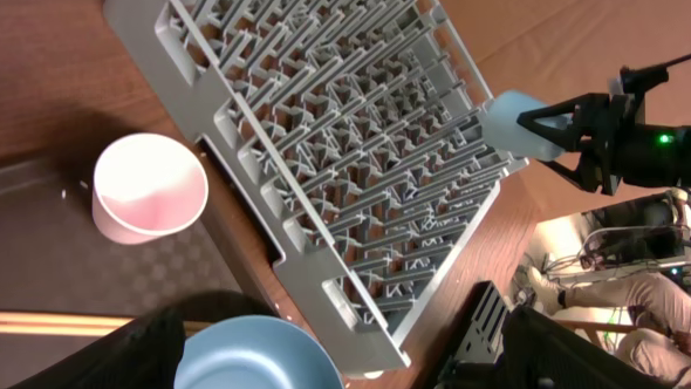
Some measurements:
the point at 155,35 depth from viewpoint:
34.5 cm
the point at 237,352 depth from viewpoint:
34.5 cm
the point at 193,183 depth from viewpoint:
30.1 cm
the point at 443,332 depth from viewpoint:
55.8 cm
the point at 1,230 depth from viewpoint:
27.6 cm
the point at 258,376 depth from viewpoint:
36.0 cm
